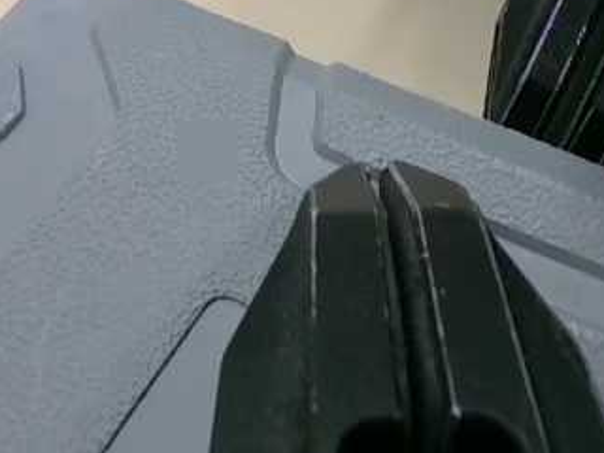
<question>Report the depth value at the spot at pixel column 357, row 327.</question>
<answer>About 61 mm.</answer>
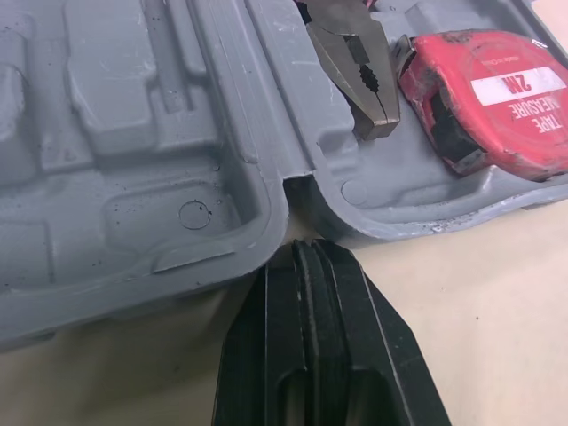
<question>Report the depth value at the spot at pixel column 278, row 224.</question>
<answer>About 76 mm.</answer>
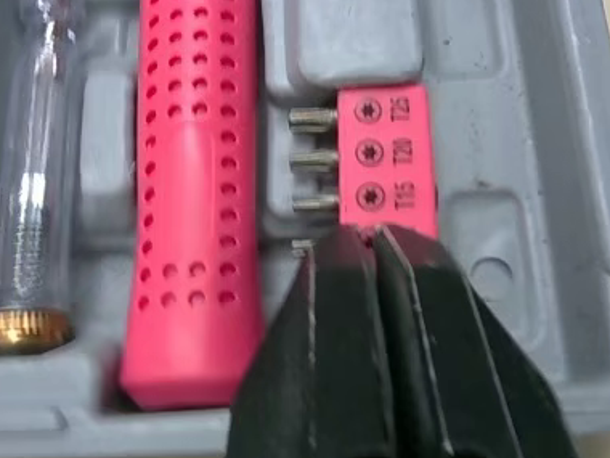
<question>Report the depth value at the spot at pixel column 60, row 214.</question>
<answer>About 111 mm.</answer>
